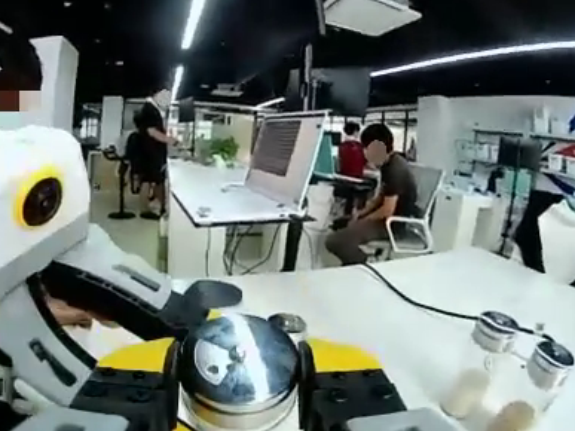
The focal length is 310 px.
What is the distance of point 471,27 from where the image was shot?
2943 mm

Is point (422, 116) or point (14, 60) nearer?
point (14, 60)

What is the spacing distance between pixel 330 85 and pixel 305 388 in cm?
212.9

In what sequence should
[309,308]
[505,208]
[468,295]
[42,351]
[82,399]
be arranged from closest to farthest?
[82,399], [42,351], [309,308], [468,295], [505,208]

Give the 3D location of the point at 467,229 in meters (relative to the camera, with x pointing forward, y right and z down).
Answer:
(3.153, 2.064, 0.179)

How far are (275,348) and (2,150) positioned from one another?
12.7 centimetres

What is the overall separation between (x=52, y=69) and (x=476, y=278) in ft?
16.85

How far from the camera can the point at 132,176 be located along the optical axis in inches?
154.98

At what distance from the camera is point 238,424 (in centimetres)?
8.9

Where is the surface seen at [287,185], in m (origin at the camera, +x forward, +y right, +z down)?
(0.795, 0.000, -0.077)

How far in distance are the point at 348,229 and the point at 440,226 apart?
1655 mm

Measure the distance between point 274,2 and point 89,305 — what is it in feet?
2.60

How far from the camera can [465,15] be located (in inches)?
107.41

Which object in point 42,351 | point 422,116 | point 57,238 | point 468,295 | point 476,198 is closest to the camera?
point 42,351

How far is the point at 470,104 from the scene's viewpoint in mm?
5012

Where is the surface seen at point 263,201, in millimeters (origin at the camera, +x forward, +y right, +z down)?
(823, -62, -37)

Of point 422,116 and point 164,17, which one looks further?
point 422,116

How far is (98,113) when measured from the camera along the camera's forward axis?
486.1 centimetres

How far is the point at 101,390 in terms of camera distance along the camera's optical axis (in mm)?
63

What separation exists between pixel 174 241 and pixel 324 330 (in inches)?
72.46

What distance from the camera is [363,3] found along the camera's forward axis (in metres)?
2.53

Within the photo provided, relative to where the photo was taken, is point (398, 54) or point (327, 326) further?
point (398, 54)

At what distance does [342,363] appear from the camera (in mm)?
90
